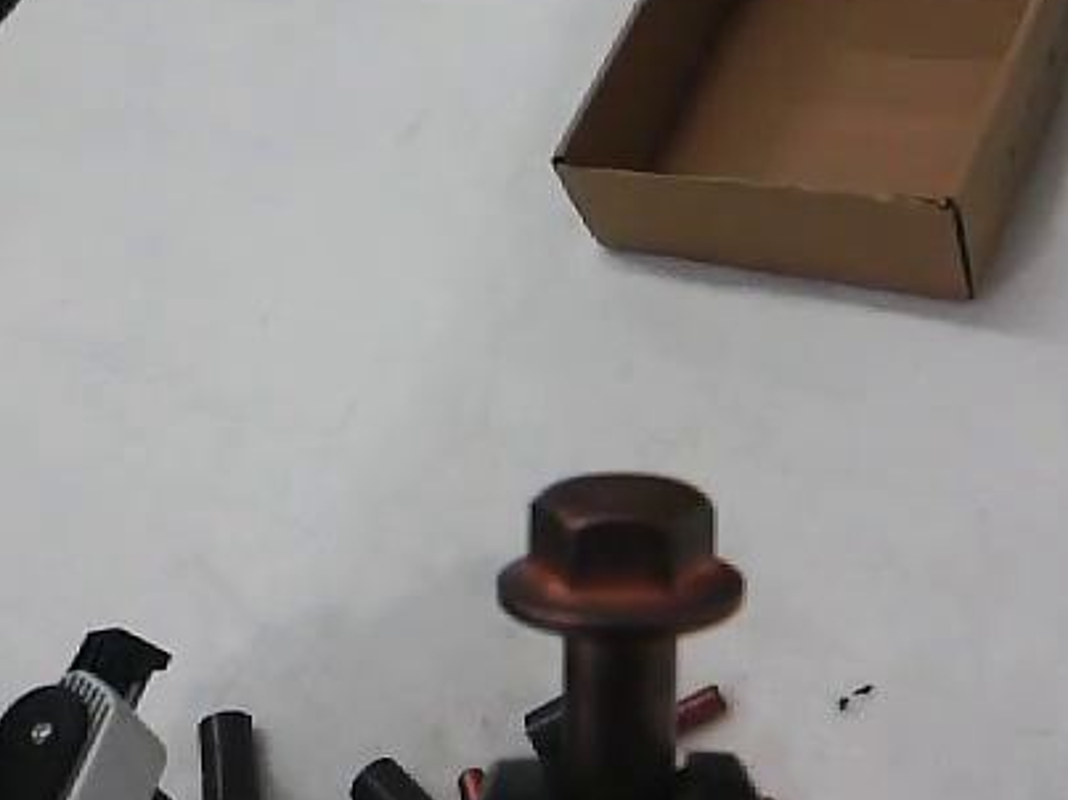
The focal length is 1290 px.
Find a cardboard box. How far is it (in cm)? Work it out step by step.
Pixel: (822, 94)
Edge pixels: (625, 28), (1055, 92)
Span in the image = sqrt((1055 - 625)**2 + (92 - 28)**2) = 435 px
True span ~ 15.7 cm
Distance = focal length * true span / span in the image = 1290 * 15.7 / 435 = 46.6 cm
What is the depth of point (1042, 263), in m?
0.44
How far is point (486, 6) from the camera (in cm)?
60.6
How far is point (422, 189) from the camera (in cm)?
55.8
